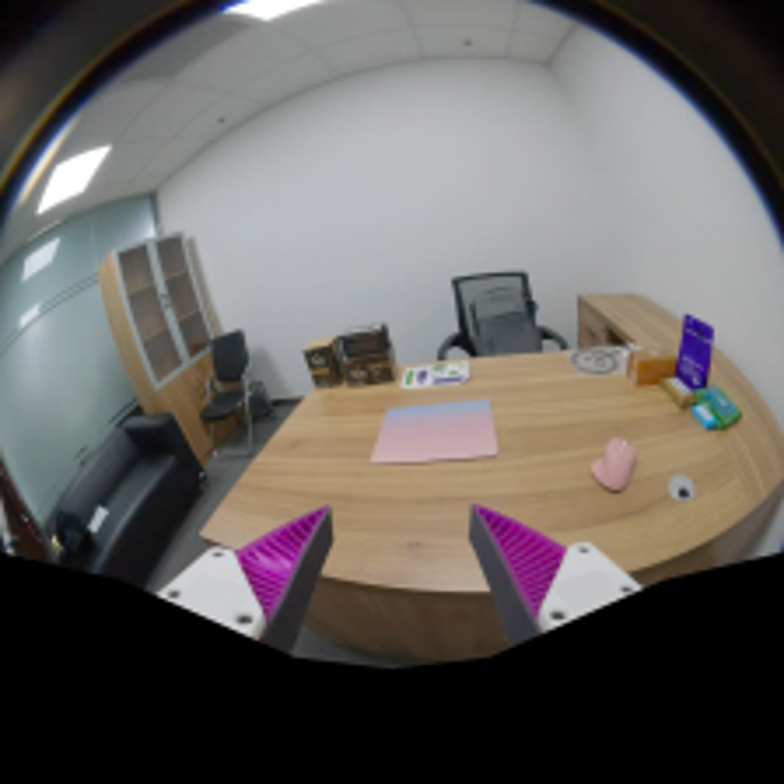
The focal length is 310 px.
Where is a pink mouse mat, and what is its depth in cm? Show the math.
Pixel: (435, 435)
Edge pixels: (381, 438), (492, 428)
Size in pixels = sqrt((492 - 381)**2 + (438 - 428)**2) = 111 px
Actual size ~ 25.1 cm
Depth = focal length * actual size / size in pixels = 310 * 25.1 / 111 = 70.1 cm
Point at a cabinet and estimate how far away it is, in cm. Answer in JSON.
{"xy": [159, 309], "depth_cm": 175.6}
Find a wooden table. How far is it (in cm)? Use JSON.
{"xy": [421, 509], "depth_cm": 48.7}
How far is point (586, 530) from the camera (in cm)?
35.6
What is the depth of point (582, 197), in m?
1.365
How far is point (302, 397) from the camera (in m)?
2.616
